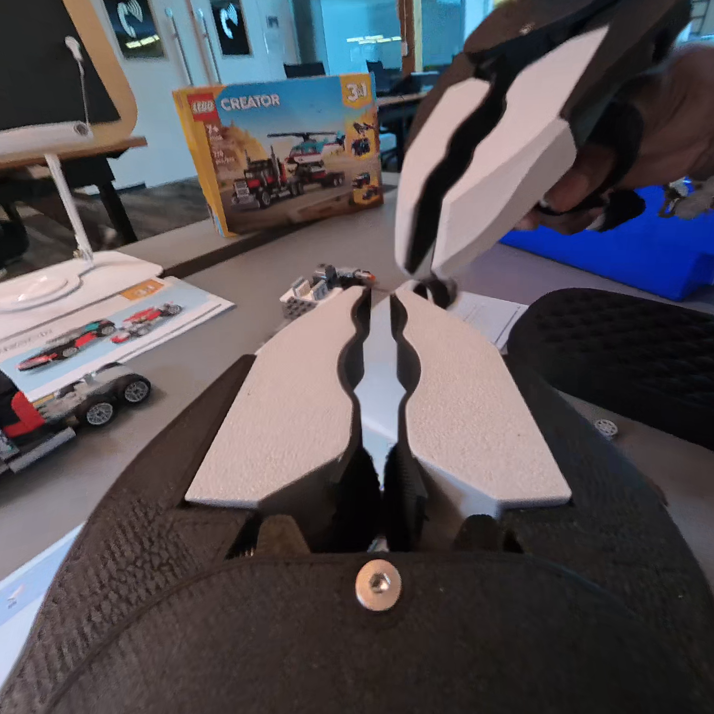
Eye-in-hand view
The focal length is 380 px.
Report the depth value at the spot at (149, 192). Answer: 412.9 cm.
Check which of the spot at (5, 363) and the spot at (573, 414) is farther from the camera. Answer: The spot at (5, 363).
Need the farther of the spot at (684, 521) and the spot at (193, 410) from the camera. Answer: The spot at (684, 521).
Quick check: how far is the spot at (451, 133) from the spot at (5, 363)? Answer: 39.8 cm.
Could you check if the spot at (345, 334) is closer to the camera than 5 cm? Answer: No.
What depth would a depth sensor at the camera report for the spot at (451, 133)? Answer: 13.3 cm.
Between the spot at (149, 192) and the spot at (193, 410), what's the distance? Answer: 493.3 cm.
